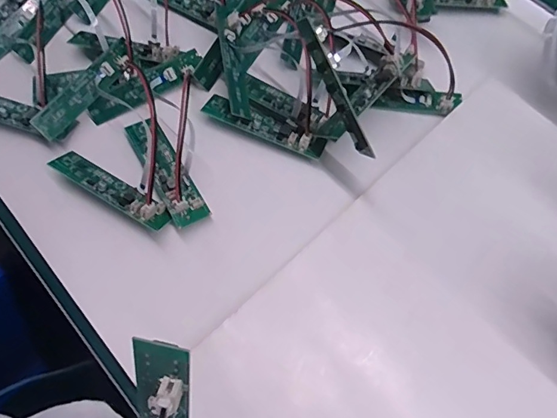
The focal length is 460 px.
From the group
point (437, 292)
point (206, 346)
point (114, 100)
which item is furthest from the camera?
point (114, 100)

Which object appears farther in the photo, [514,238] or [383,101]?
[383,101]

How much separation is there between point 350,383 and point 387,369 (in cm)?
2.2

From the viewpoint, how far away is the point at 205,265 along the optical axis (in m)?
0.257

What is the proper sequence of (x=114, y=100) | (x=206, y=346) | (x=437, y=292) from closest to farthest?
(x=206, y=346)
(x=437, y=292)
(x=114, y=100)

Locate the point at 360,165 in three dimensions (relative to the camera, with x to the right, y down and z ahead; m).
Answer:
(0.051, -0.028, 0.291)

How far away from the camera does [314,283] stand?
25.9 centimetres

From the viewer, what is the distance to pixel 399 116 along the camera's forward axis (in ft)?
1.011

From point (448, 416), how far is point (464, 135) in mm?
168

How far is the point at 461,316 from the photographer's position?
26.0 centimetres

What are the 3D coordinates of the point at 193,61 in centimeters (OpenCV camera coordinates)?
(-5.8, -10.0, 30.6)

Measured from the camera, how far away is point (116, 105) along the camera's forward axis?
30.1 cm

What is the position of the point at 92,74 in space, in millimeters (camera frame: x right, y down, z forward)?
(-122, -88, 290)

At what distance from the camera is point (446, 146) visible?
0.300m

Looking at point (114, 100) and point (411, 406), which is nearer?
point (411, 406)

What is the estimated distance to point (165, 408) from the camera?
0.421ft

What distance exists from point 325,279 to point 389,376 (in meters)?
0.060

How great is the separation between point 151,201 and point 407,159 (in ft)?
0.529

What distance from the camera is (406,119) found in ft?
1.008

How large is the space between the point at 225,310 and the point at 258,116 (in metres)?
0.129

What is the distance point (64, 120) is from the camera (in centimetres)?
28.6

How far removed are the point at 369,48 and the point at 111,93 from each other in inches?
7.04

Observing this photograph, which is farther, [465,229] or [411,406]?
[465,229]
